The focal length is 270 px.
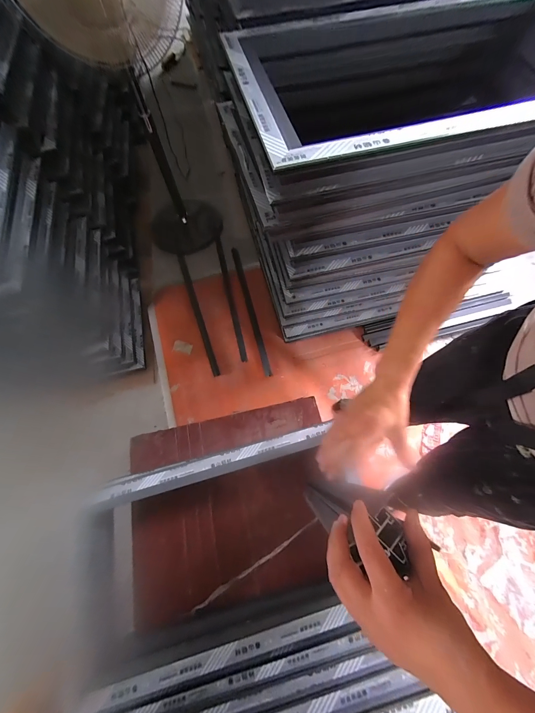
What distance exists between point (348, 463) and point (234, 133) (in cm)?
94.9

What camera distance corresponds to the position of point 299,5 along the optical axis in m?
0.78

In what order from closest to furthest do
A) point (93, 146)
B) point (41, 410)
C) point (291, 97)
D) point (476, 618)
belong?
point (291, 97) → point (476, 618) → point (41, 410) → point (93, 146)

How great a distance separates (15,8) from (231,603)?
78.44 inches

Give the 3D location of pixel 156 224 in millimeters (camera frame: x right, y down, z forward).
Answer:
(-677, -807, 1649)

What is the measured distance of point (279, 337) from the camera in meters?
1.35

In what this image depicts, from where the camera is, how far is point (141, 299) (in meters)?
1.50

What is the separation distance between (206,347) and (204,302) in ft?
0.86

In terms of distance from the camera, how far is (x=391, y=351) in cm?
38.7

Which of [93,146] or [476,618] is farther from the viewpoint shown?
[93,146]

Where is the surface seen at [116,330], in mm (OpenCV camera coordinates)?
(-666, -116, 1190)

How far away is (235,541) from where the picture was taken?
3.216ft

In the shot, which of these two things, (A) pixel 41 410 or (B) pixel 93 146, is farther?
(B) pixel 93 146

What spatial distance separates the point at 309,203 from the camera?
0.61 metres

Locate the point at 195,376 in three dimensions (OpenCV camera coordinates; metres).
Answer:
(-0.346, 0.097, 1.307)

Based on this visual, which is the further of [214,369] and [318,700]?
[214,369]

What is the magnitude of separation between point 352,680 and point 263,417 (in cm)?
72.2

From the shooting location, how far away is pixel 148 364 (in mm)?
1285

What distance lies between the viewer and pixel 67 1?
81.4cm

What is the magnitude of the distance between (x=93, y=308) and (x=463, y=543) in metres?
1.72

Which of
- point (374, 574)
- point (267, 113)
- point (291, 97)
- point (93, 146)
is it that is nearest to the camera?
point (374, 574)

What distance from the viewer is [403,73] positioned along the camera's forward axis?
2.593 feet

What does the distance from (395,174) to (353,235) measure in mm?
216
